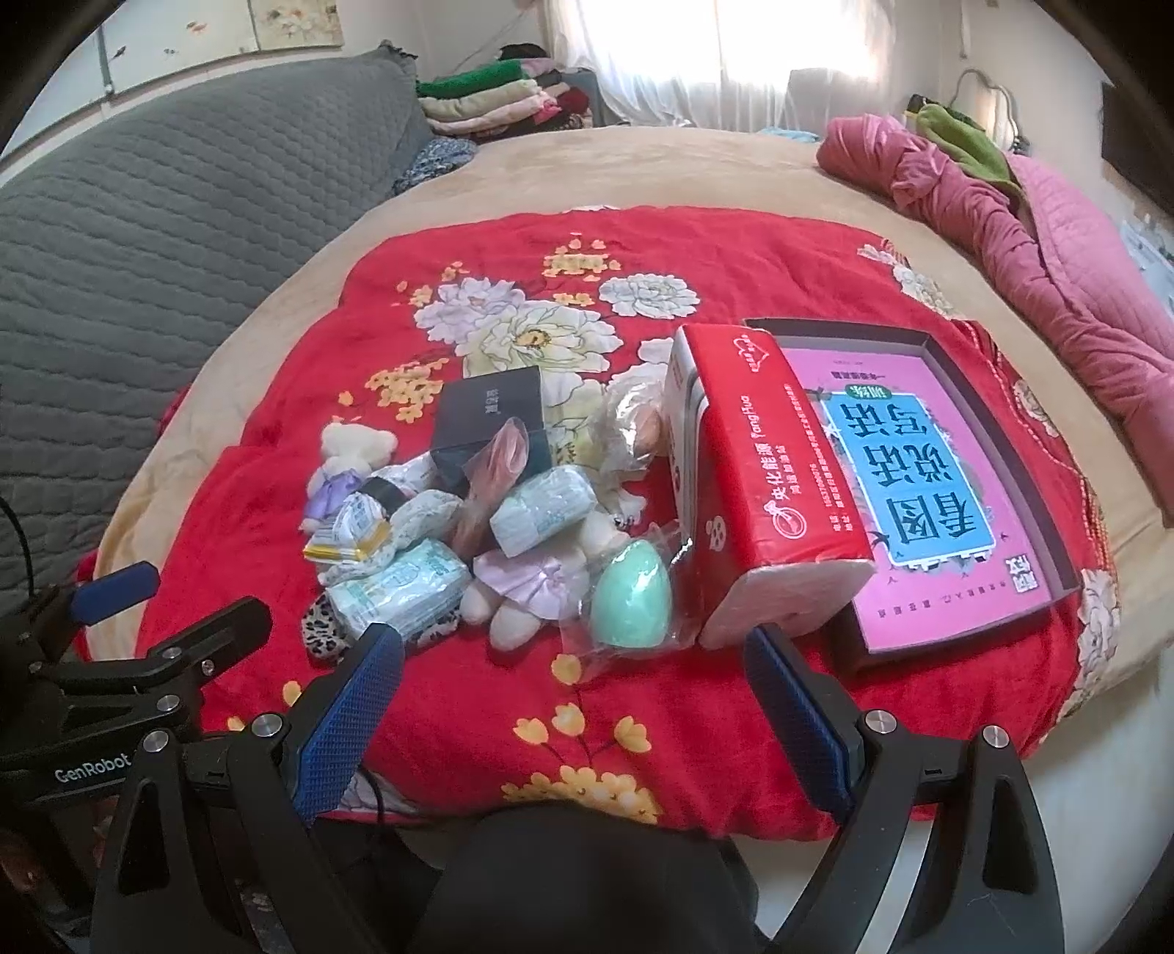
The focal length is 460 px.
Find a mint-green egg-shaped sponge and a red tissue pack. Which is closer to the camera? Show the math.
Mint-green egg-shaped sponge: pixel (633, 594), depth ≈ 21.7 cm
Red tissue pack: pixel (768, 514), depth ≈ 18.4 cm
Depths: 18.4 < 21.7
Answer: red tissue pack
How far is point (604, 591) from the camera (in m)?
0.222
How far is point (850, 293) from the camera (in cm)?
42.8
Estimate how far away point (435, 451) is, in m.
0.270
